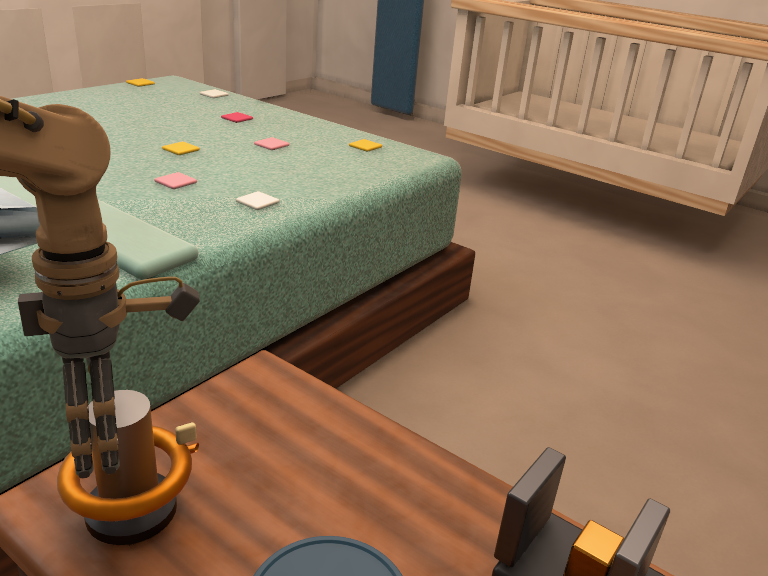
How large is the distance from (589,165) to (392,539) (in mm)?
2911

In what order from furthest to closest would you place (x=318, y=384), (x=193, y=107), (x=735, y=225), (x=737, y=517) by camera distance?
(x=735, y=225) → (x=193, y=107) → (x=737, y=517) → (x=318, y=384)

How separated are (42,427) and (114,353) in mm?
200

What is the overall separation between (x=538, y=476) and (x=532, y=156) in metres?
3.044

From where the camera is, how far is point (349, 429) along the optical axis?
83.4cm

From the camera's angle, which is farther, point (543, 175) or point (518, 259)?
point (543, 175)

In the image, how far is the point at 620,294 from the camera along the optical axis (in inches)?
114.01

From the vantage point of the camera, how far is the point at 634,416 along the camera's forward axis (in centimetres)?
217.4

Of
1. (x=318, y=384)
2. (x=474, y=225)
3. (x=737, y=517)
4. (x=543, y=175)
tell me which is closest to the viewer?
(x=318, y=384)

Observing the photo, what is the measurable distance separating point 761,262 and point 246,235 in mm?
2644

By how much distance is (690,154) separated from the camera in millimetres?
3170

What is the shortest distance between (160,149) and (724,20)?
2.750 metres

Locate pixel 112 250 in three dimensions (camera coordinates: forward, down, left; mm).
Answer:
(538, -29, 211)

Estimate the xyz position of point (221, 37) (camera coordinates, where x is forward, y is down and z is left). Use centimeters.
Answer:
(479.1, -173.4, 112.5)

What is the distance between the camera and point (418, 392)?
7.203 ft

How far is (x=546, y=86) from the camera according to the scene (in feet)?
13.186

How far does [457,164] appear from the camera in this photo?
2458mm

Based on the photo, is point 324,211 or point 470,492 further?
point 324,211

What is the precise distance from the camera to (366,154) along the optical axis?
94.96 inches

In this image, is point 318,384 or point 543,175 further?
point 543,175

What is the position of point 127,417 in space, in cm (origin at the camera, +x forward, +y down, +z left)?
(62.8, 11.8, 23.3)

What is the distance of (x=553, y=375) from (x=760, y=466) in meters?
0.654

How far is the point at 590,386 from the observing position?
229.8 cm
